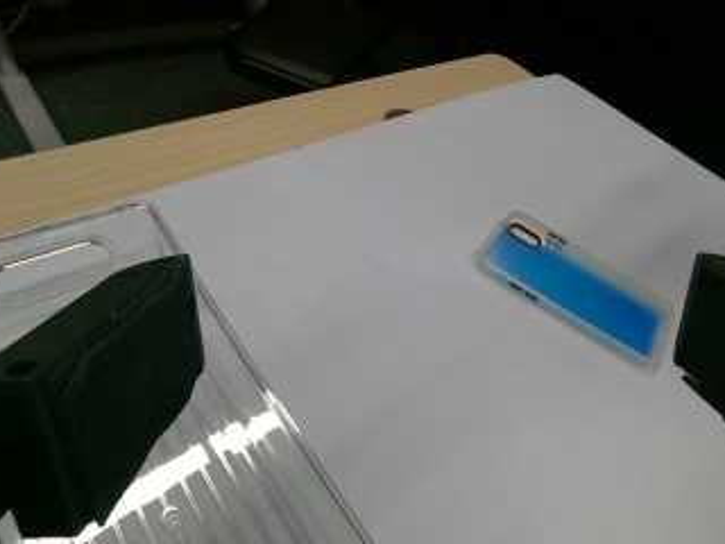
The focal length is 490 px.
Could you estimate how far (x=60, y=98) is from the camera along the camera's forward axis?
4.709ft

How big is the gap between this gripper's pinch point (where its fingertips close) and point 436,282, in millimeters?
241

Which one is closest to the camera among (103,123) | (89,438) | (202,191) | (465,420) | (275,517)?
(89,438)

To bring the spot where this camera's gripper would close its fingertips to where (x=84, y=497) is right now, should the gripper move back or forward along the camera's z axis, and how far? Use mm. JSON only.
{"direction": "back", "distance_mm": 46}

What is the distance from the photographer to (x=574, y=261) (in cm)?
38.4

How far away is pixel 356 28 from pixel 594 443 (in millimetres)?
987

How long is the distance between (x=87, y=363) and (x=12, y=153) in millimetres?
1490

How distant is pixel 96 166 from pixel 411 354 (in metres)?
0.287

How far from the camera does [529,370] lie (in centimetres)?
31.0

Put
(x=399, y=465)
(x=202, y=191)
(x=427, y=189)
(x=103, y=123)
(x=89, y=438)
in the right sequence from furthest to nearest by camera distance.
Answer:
1. (x=103, y=123)
2. (x=427, y=189)
3. (x=202, y=191)
4. (x=399, y=465)
5. (x=89, y=438)

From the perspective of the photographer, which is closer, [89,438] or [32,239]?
[89,438]

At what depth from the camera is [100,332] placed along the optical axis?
6.8cm

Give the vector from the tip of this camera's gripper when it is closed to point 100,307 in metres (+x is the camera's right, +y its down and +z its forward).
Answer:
(-0.058, 0.003, -0.036)

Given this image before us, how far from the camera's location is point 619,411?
0.300 m

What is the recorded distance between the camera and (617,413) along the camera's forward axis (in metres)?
0.299

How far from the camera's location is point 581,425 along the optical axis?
0.951ft

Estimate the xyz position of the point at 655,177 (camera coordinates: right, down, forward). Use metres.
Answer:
(0.308, -0.099, 0.488)

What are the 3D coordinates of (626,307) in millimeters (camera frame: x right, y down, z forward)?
(203, 27, 360)

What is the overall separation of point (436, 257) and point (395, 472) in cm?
16.2

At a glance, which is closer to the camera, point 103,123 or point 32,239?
point 32,239

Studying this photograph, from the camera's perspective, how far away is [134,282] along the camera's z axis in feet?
0.271

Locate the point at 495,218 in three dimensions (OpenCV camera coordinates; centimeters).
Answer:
(11.1, -4.5, 40.4)

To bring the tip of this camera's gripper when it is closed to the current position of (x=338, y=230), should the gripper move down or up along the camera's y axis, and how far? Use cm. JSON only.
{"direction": "up", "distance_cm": 3.3}

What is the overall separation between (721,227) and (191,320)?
52.8cm

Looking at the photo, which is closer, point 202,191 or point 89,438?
point 89,438

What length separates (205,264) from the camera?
32.9 cm

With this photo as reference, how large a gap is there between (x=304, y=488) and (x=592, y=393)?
18.9 cm
